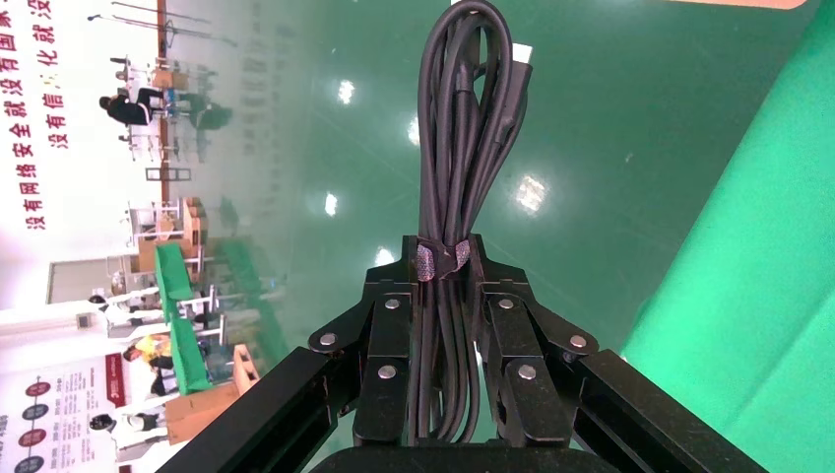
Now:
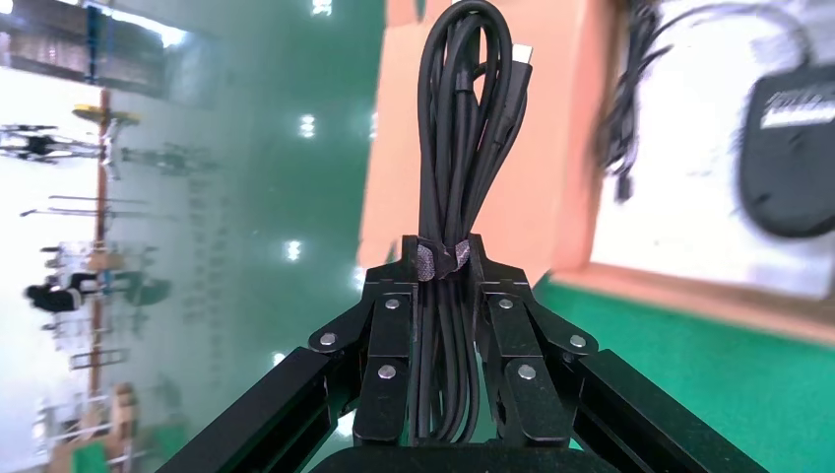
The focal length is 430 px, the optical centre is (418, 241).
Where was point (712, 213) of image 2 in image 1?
out of view
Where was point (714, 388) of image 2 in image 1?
out of view
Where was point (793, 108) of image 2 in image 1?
out of view
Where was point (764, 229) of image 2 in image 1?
out of view
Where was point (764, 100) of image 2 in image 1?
out of view
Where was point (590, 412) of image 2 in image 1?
on the gripper
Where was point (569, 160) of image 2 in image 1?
out of view
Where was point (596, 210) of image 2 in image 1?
out of view
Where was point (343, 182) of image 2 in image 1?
out of view
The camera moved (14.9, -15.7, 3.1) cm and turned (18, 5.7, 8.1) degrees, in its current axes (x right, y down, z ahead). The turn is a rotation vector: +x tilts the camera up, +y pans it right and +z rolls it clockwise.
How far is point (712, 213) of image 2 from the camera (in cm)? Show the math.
Match in image 1: out of view, so can't triangulate
Depth ~ 28.9 cm
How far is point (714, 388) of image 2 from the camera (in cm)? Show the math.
Match in image 1: out of view, so can't triangulate
Depth ~ 29.3 cm
